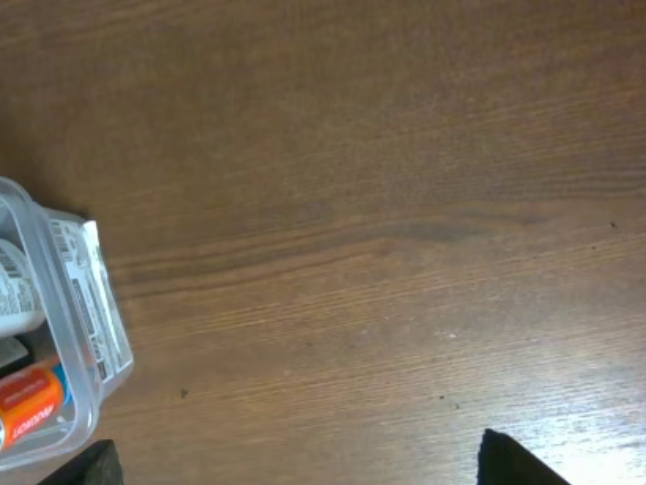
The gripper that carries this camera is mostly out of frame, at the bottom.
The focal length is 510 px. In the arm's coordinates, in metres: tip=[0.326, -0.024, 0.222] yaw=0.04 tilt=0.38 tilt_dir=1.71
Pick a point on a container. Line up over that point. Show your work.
Container: pixel (71, 292)
Spot straight below the gripper: (295, 317)
Gap right in the picture ~ -0.110 m
Gap up in the picture ~ 0.020 m
Picture right, in the arm's axes = (cos(yaw), sin(yaw)) = (cos(0.04), sin(0.04)) = (0.999, 0.040)
Picture up, in the arm's axes = (-sin(yaw), cos(yaw)) = (-0.040, 0.999)
Move = gap right * picture right + gap up * picture up = -0.110 * (0.999, 0.040) + 0.020 * (-0.040, 0.999) = (-0.111, 0.016) m
New position = tip + move = (0.326, -0.024) + (-0.111, 0.016) = (0.215, -0.008) m
Length of the move = sqrt((-0.111)**2 + 0.016**2) = 0.112 m
Lined up already (within 0.02 m)? 0.112 >= 0.02, so no
